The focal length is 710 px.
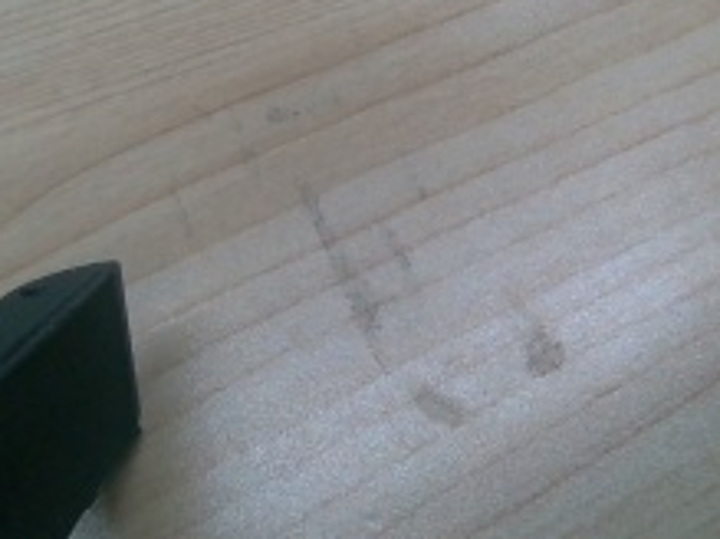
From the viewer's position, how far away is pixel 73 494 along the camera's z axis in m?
0.075

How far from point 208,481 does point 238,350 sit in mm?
19

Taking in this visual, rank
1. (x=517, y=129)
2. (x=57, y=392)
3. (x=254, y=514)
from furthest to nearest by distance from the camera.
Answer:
(x=517, y=129), (x=254, y=514), (x=57, y=392)

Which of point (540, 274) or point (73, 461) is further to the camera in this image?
point (540, 274)

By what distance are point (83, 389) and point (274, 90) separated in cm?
6.6

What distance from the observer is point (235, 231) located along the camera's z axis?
114mm

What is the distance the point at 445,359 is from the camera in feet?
0.345

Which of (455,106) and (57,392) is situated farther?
(455,106)

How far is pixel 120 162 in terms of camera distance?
4.68 inches

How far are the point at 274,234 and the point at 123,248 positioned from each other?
0.023 metres

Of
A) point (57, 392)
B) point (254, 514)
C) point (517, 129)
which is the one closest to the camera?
point (57, 392)

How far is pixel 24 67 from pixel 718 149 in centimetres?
12.1

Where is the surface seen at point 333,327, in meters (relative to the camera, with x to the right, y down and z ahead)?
(-0.004, 0.009, 0.108)

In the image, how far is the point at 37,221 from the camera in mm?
115

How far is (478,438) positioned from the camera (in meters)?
0.101

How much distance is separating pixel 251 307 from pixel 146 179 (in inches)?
1.13

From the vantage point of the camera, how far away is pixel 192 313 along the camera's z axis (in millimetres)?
109

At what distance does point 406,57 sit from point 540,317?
2.06 inches

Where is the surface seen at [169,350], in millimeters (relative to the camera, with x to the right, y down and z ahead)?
(-28, 12, 107)

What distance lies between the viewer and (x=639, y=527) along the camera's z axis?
95 mm

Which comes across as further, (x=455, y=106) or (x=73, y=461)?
(x=455, y=106)

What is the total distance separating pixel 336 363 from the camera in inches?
4.15

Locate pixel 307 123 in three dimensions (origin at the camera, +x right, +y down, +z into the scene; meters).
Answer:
(-0.009, -0.025, 0.121)
